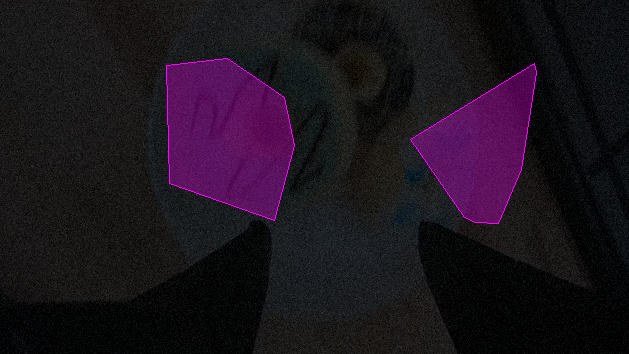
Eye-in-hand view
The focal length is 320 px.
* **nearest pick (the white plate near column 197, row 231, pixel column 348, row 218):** The white plate near column 197, row 231.
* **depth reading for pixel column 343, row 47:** 0.167 m.
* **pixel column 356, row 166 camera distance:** 0.199 m.
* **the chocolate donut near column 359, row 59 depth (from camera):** 0.171 m.
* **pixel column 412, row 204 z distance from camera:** 0.161 m.
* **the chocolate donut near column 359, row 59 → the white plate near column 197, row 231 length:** 0.122 m.
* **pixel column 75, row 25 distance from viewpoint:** 0.153 m.
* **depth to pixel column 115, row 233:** 0.162 m.
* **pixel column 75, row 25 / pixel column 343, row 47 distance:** 0.131 m.
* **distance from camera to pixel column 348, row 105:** 0.134 m.
